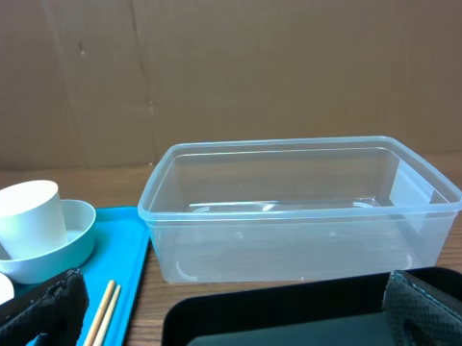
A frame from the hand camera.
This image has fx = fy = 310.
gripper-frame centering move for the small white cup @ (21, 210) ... 0.240 m left / 0.112 m down
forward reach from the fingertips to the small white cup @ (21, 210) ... 0.225 m
